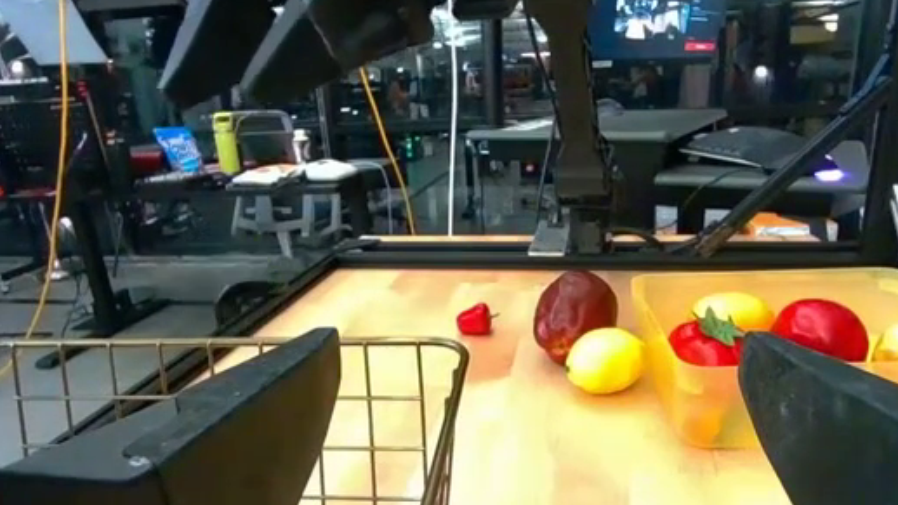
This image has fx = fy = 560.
> Which direction, left or right, would you tug the tomato at 820,325 to get it farther from the middle of the image?
right
> Which way should a virtual pan shift the view, right or left, so that the lemon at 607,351 drifts toward the centre?
right
> In a per-half count of items, which half's total, right or left, does the lemon add to?
right
